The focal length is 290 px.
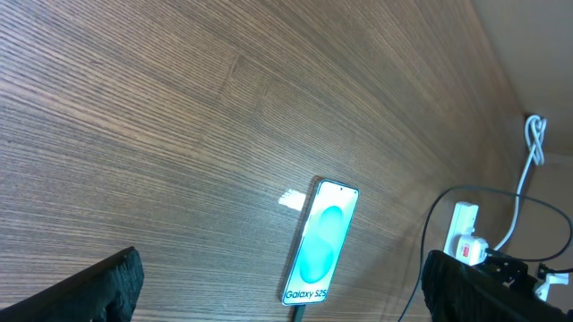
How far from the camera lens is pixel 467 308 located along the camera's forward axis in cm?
7.4

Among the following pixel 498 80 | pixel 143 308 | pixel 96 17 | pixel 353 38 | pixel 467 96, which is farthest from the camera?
pixel 498 80

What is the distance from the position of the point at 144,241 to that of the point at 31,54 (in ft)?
0.466

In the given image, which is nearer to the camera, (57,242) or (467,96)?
(57,242)

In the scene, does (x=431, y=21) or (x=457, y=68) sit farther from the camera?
(x=457, y=68)

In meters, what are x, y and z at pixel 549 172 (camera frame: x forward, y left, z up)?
(0.805, -0.736, -0.029)

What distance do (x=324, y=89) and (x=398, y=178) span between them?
193 millimetres

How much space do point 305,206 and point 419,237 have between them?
10.81 inches

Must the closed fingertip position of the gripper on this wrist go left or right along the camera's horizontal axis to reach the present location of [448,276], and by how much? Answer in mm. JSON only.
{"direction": "right", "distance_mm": 47}

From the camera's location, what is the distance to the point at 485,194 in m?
0.631

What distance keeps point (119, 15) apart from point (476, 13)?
1.708 feet

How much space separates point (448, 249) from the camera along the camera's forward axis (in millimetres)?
562

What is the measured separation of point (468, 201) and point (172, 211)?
0.578 m

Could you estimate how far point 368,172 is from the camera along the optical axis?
1.219 feet

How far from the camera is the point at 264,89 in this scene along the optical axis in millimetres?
261

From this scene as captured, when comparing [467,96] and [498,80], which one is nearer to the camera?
[467,96]

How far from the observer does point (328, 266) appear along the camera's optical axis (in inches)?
13.58

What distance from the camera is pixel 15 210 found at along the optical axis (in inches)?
6.89

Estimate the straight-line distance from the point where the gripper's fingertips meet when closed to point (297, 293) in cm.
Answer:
25.6

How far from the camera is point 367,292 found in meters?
0.423

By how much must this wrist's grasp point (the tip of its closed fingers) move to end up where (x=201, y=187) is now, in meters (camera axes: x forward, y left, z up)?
(0.148, 0.070, 0.012)

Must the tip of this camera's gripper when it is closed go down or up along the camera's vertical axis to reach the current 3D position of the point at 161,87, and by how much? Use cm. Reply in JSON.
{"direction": "up", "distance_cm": 8.8}

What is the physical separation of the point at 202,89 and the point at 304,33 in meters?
0.116

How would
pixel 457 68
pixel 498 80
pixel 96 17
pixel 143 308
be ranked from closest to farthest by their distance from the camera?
pixel 96 17
pixel 143 308
pixel 457 68
pixel 498 80

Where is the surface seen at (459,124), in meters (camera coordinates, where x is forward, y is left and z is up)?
(0.499, -0.299, 0.064)

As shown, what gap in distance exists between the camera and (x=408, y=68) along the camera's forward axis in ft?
1.257

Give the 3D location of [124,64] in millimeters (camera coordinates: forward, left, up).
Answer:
(195, 110, 66)
